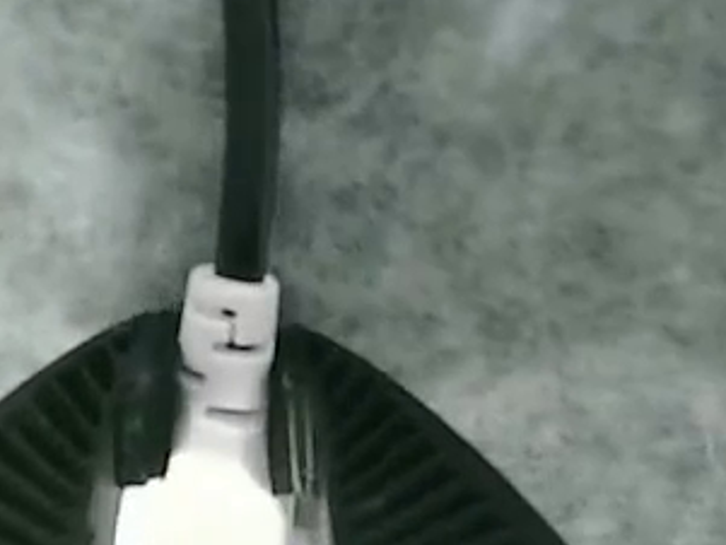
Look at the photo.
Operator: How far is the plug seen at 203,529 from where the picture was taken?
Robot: around 122mm
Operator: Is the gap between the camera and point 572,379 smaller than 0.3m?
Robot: yes
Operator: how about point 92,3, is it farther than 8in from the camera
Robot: no
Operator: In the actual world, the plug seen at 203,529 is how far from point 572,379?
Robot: around 44mm
